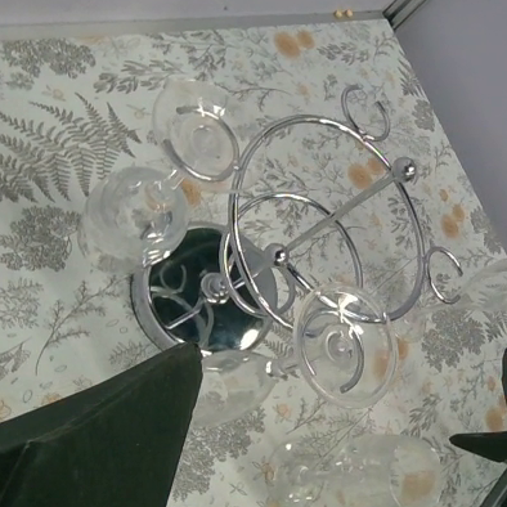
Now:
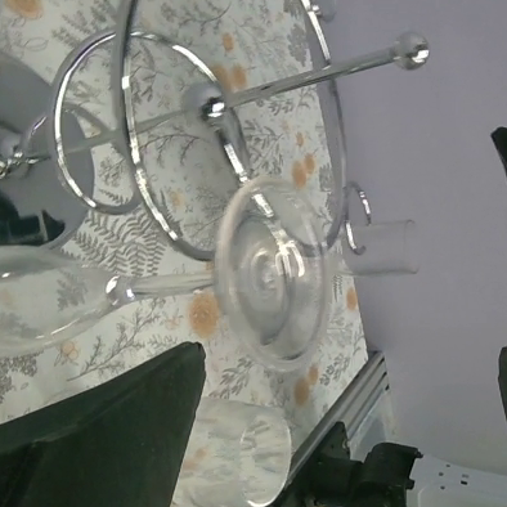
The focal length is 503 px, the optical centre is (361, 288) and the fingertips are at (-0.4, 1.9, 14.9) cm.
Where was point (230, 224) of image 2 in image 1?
[297, 324]
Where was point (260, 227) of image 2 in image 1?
[328, 316]
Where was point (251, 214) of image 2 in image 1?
[321, 309]
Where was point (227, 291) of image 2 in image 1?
[303, 365]
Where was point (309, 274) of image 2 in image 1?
[377, 339]
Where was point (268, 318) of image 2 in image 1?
[346, 374]
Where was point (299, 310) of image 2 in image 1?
[370, 365]
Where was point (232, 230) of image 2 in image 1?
[300, 328]
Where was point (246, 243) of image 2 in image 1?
[318, 330]
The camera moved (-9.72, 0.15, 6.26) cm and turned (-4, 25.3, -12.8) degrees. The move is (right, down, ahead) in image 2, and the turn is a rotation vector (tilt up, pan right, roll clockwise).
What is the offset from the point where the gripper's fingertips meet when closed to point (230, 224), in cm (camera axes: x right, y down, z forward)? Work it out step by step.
Match in image 1: (297, 324)
Lens distortion: small
Corrected for the turn = (297, 324) rotated by (4, -25.3, 12.8) degrees = (38, 246)
Shift in x = 38 - 230 = -192 px
Pixels from centre = 38 - 361 = -323 px
Depth = (focal length * move right - pixels from centre * move ahead) / shift = (503 * (-9.72) - (-323) * 6.26) / (-192) = (-4889.16 - (-2021.98)) / (-192) = -2867.18 / (-192) = 14.9 cm
Right of the camera = (x - centre x) * depth / focal length = (230 - 361) * 14.9 / 503 = -3.9 cm
Down from the camera = (y - centre y) * depth / focal length = (224 - 288) * 14.9 / 503 = -1.9 cm
Offset = (right, down, depth) - fingertips = (-3.9, -1.9, 14.9) - (-0.4, 1.9, 14.9) = (-3.5, -3.8, 0.0) cm
Would closing now pinch that exact spot? no
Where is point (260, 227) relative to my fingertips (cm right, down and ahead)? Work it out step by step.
Match in image 1: (328, 316)
Lens distortion: small
Corrected for the turn = (328, 316) rotated by (4, -25.3, 12.8) degrees = (81, 245)
Shift in x = 81 - 260 = -179 px
Pixels from centre = 81 - 361 = -280 px
Depth = (focal length * move right - pixels from centre * move ahead) / shift = (503 * (-9.72) - (-280) * 6.26) / (-179) = (-4889.16 - (-1752.8)) / (-179) = -3136.36 / (-179) = 17.5 cm
Right of the camera = (x - centre x) * depth / focal length = (260 - 361) * 17.5 / 503 = -3.5 cm
Down from the camera = (y - centre y) * depth / focal length = (227 - 288) * 17.5 / 503 = -2.1 cm
Offset = (right, down, depth) - fingertips = (-3.5, -2.1, 17.5) - (-0.4, 1.9, 14.9) = (-3.1, -4.0, 2.6) cm
Would closing now pinch that exact spot? no
